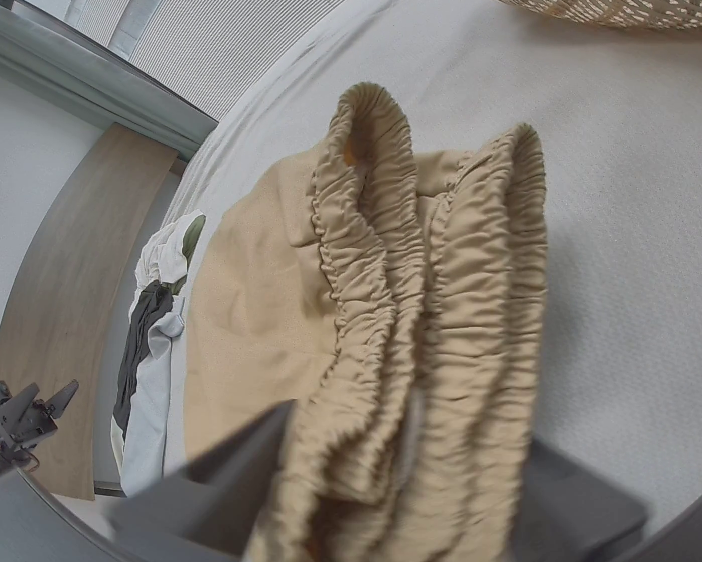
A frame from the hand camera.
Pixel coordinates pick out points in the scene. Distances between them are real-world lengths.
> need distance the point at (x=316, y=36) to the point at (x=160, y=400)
About 852 mm apart.
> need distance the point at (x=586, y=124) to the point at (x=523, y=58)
About 71 mm apart.
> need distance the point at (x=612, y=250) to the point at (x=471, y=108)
About 109 mm apart.
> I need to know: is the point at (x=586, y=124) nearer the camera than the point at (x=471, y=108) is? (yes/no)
yes
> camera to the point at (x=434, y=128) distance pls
Close to 137 mm.
